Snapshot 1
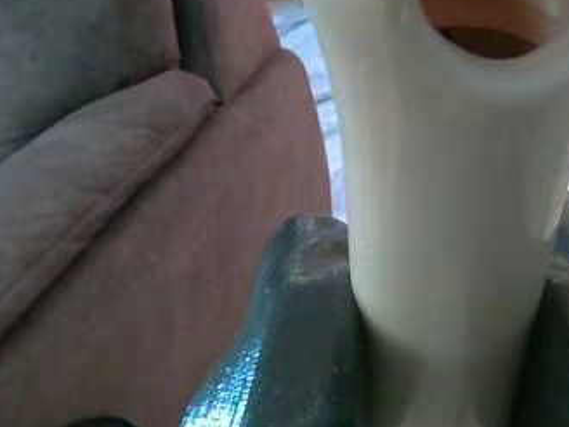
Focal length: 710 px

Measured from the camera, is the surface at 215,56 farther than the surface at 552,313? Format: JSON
{"value": true}

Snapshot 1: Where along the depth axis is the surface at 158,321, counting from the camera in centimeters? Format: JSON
{"value_cm": 88.4}

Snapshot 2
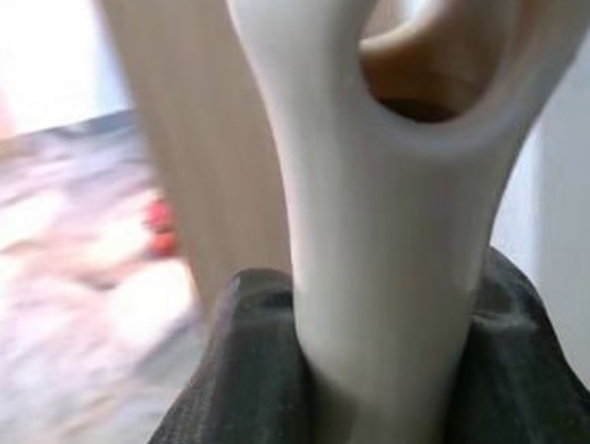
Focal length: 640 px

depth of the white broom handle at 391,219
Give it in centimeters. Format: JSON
{"value_cm": 6.0}

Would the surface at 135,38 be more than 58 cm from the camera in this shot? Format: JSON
{"value": true}

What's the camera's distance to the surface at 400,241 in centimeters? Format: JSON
{"value_cm": 6.1}

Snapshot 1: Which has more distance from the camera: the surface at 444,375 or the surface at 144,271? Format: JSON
{"value": "surface at 144,271"}

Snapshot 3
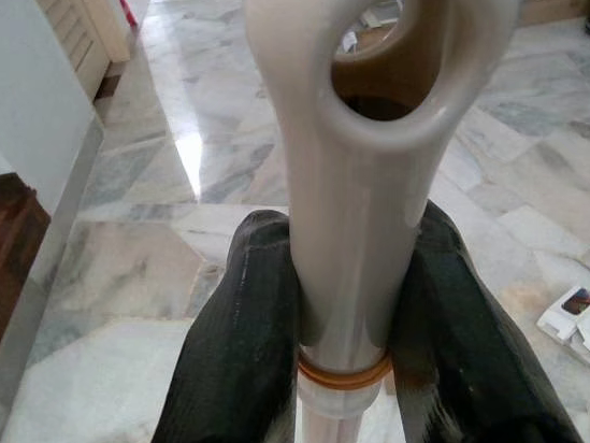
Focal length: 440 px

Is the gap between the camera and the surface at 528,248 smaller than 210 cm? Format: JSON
{"value": true}

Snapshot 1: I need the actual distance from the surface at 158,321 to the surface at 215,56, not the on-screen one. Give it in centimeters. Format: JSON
{"value_cm": 37.8}

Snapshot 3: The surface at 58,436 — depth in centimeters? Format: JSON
{"value_cm": 87.5}

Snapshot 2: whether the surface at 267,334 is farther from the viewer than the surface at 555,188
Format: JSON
{"value": false}

